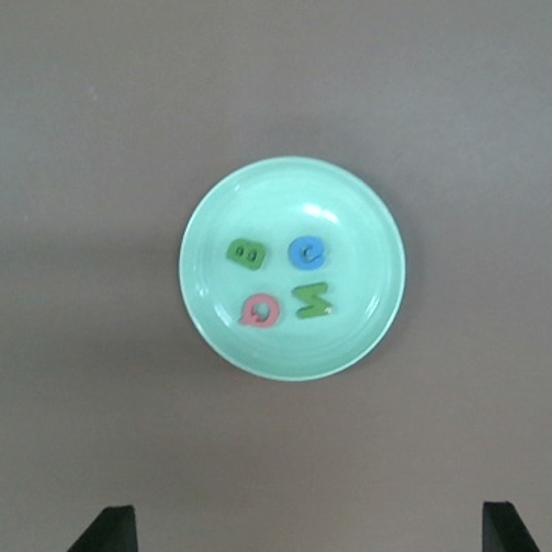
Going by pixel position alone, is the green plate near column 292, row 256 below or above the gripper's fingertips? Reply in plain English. The green plate near column 292, row 256 appears above the gripper's fingertips in the shot.
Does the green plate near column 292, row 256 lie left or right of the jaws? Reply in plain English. Relative to the end effector, the green plate falls on the left.
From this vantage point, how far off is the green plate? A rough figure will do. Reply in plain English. Along the camera's viewing axis, the green plate is 53 centimetres out.
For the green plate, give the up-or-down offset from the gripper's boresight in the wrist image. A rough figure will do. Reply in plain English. In the wrist view, the vertical jog that puts the tool tip in line with the green plate is 6 centimetres up.
